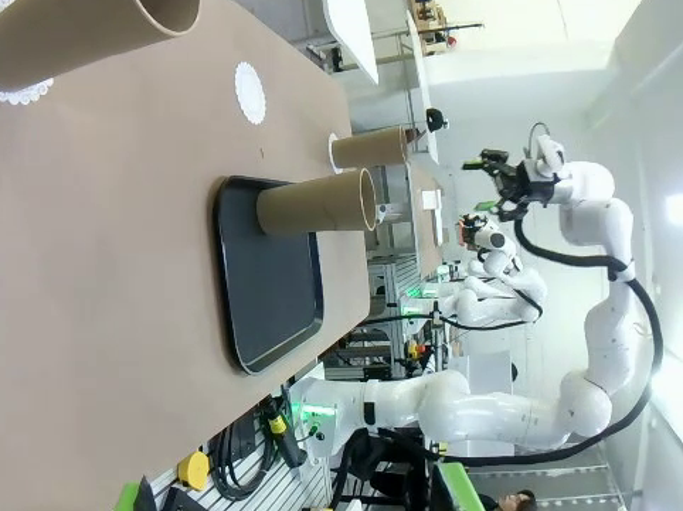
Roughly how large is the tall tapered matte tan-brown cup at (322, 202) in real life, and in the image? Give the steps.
True span ≈ 16.8 cm
Edge pixels: (256, 206), (374, 199)
Apparent span = sqrt((374 - 256)^2 + (206 - 199)^2) = 118 px
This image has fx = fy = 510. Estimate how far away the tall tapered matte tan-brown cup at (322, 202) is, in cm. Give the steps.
Depth = focal length * true span / apparent span = 510 * 16.8 / 118 = 72.6 cm
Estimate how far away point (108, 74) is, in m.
0.437
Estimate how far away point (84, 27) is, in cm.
25.9
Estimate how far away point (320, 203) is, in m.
0.679
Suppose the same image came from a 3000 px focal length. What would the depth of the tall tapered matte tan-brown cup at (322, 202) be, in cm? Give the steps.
Depth = focal length * true span / apparent span = 3000 * 16.8 / 118 = 427.1 cm
